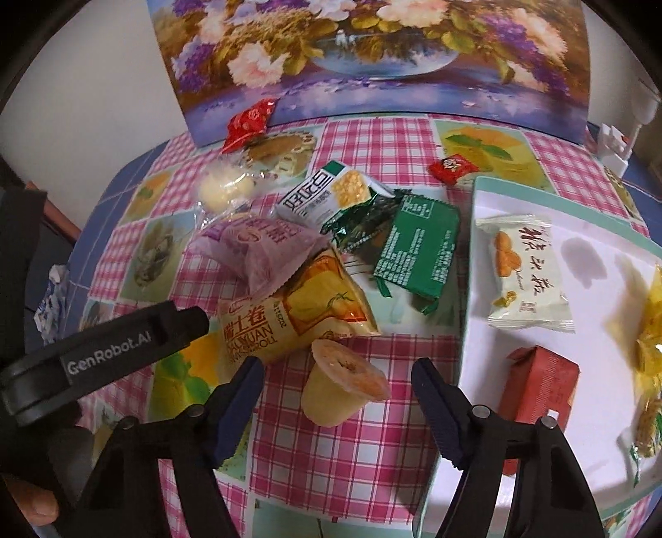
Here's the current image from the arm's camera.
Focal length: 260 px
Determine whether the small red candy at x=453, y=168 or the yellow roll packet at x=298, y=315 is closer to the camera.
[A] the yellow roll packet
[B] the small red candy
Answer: [A]
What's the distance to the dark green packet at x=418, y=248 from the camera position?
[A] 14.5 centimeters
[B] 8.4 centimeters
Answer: [A]
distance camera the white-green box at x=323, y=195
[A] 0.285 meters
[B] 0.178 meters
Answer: [B]
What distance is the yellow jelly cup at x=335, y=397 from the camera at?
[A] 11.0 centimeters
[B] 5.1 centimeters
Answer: [A]
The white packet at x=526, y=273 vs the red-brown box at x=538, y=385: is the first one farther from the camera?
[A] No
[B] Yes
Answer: [B]
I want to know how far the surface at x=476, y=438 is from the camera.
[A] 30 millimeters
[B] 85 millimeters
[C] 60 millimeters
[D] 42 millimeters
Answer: [C]
